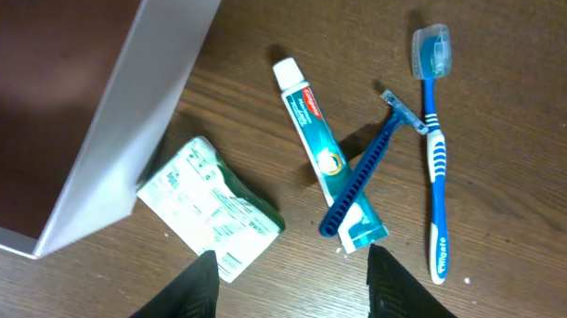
The z-distance from the camera to the spot at (308, 159) is twenty-three centimetres.
From the viewpoint of this photo, the spot at (191, 81) is twenty-two centimetres away.
The z-distance from the camera to the spot at (408, 191) is twenty-three centimetres.
From the spot at (539, 170) to the spot at (64, 127) it is thirty-six centimetres.
Seen from the camera, the spot at (539, 170) lies at a depth of twenty-four centimetres.
In camera coordinates, the spot at (513, 300) has a depth of twenty-four centimetres.
The camera sees the spot at (57, 46) at a depth of twenty-one centimetres.
The 3D distance between the spot at (513, 300) and the spot at (191, 81) comes to thirty centimetres.
